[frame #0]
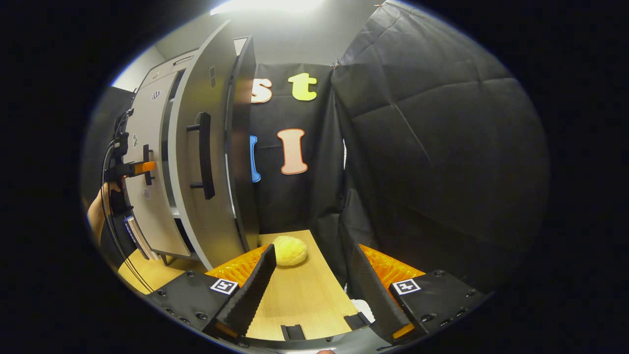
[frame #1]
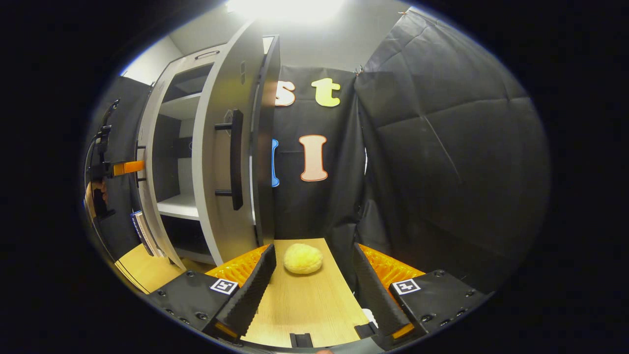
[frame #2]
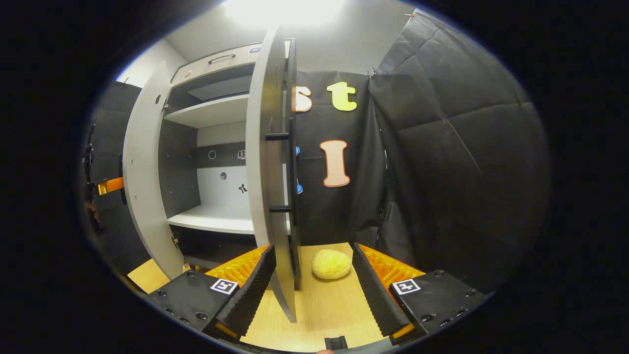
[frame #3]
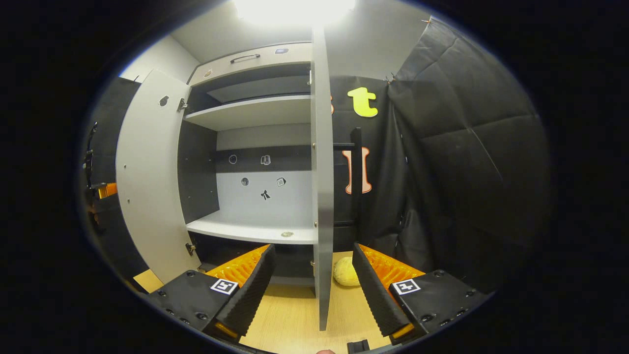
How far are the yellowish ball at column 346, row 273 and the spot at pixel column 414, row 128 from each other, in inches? 10
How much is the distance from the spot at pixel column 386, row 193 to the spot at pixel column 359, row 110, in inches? 7
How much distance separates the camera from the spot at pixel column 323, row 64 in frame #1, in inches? 10
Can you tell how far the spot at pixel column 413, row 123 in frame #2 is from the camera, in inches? 6
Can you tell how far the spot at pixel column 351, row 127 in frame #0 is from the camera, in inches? 9
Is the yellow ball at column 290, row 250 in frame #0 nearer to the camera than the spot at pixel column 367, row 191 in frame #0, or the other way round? yellow ball at column 290, row 250 in frame #0
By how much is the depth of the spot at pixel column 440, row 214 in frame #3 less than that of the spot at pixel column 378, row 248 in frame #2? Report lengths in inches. 4
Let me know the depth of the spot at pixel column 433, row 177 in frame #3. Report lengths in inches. 7
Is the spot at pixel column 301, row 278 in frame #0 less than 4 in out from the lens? No
